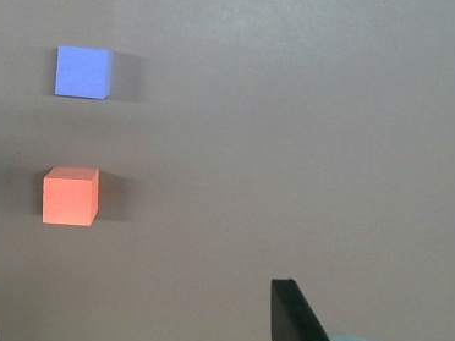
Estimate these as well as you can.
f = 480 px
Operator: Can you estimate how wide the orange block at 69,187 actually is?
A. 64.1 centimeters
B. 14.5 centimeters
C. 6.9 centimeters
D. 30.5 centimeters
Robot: C
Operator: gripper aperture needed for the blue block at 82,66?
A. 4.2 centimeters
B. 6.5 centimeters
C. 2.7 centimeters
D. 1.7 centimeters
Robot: B
